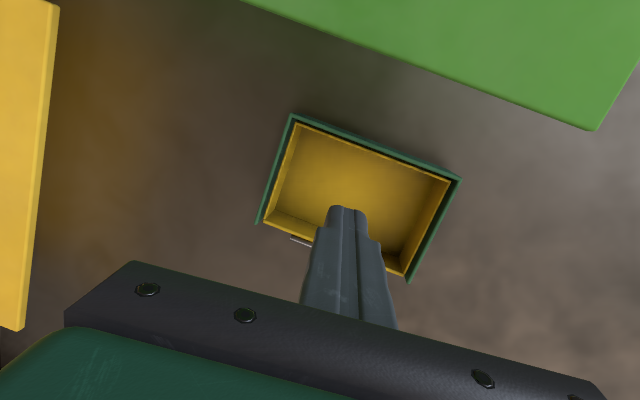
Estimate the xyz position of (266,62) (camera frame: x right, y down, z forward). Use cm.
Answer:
(-4.3, -11.0, 25.6)

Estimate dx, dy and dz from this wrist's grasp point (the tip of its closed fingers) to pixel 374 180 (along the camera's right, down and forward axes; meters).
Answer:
(0.032, -0.031, 0.079)

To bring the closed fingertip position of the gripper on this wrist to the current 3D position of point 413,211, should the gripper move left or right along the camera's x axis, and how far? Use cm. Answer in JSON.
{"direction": "right", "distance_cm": 6.4}

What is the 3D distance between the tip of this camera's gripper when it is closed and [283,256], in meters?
0.13

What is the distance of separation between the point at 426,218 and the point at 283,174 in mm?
117

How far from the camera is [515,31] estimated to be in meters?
0.16

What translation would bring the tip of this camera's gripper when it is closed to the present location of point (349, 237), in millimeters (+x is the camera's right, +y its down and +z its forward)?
(0, 1, -42)

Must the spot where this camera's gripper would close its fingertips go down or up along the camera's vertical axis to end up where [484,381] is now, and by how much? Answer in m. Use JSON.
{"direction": "down", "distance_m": 0.021}

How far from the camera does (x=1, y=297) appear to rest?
0.28 metres

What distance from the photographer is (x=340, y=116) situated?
0.853ft

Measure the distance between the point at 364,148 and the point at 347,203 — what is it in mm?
58

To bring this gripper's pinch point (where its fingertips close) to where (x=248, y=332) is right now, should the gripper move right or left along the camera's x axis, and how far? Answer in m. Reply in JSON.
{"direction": "left", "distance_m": 0.027}

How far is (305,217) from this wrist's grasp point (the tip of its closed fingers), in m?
0.10

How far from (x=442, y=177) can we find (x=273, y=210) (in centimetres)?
13.9

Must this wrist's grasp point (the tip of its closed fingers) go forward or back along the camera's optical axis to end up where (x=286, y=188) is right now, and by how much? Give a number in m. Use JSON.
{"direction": "forward", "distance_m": 0.090}

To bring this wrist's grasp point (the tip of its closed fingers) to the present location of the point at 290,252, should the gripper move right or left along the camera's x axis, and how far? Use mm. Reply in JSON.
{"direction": "left", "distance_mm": 40}

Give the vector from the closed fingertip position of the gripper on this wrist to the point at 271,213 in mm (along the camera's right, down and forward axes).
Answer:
(-54, -4, 86)

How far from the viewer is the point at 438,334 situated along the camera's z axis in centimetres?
29.9

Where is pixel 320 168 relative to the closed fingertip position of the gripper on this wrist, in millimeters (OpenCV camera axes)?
(-13, -41, 82)

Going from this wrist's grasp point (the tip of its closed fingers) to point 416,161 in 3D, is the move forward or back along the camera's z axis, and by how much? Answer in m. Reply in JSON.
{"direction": "forward", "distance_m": 0.039}
